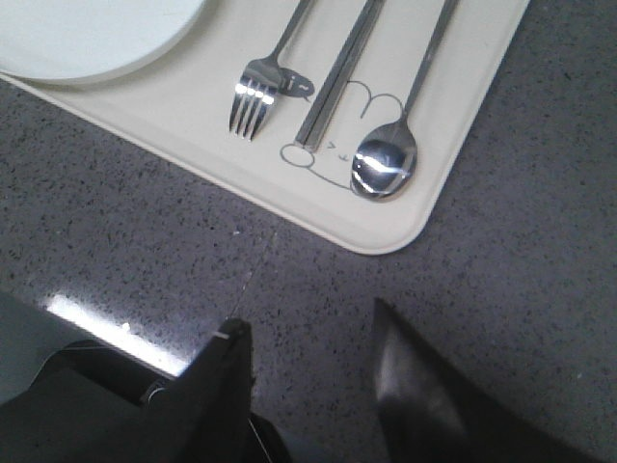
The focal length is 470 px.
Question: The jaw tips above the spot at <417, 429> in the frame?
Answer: yes

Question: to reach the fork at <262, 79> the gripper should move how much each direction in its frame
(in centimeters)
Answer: 3.2 cm to the left, 4.9 cm up, 21.4 cm forward

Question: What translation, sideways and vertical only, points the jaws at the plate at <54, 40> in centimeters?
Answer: 16.6 cm to the left, 7.1 cm up

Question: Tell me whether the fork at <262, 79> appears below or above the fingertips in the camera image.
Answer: above

